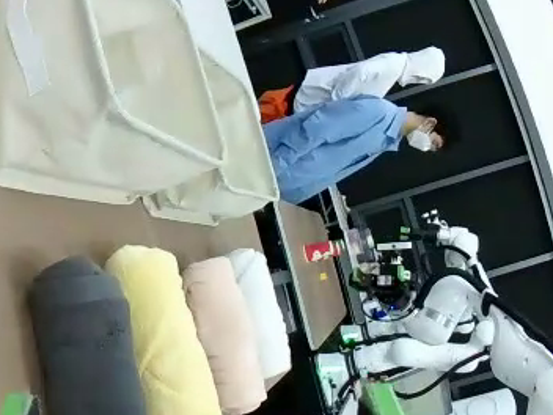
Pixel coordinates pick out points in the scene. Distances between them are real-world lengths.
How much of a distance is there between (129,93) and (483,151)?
388.7 centimetres

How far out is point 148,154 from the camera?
1.661ft

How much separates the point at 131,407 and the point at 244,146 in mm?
627

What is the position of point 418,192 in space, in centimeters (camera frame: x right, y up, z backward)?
(108.4, 12.0, -425.9)

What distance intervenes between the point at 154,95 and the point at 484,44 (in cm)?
398.4

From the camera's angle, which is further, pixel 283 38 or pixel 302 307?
pixel 283 38

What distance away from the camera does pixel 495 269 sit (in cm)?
410.7

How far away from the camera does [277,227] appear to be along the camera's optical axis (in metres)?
2.11

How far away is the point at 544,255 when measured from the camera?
4.01 m

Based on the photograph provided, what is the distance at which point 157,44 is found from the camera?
692 millimetres

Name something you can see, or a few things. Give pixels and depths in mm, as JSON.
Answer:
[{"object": "grey towel", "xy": [91, 387], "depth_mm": 401}]

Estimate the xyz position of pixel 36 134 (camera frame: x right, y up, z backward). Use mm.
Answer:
(-187, 60, -421)

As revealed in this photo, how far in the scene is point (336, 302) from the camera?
2789 mm

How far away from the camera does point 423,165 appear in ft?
14.00

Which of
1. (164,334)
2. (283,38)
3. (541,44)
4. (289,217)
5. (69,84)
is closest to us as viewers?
(69,84)

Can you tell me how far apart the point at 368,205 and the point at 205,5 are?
9.971 ft

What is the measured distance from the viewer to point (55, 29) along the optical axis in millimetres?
418

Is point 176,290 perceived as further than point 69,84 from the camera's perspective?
Yes
